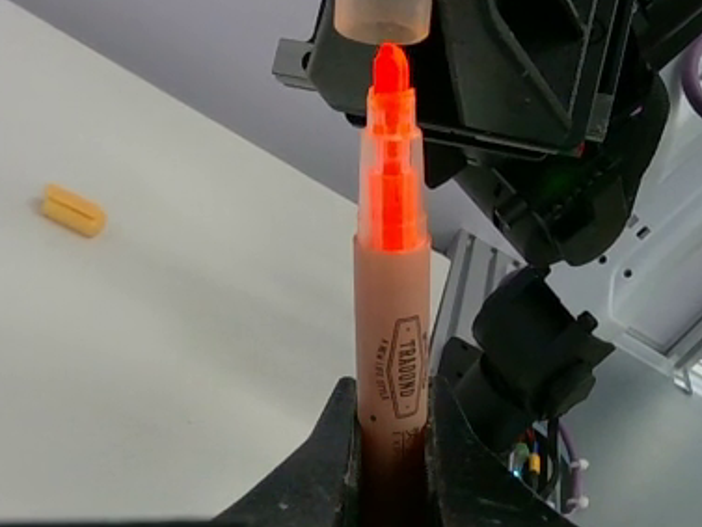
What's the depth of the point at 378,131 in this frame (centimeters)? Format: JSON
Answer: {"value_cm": 9.5}
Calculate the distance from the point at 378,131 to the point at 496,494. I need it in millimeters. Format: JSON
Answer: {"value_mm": 48}
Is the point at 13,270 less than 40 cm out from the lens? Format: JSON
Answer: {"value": false}
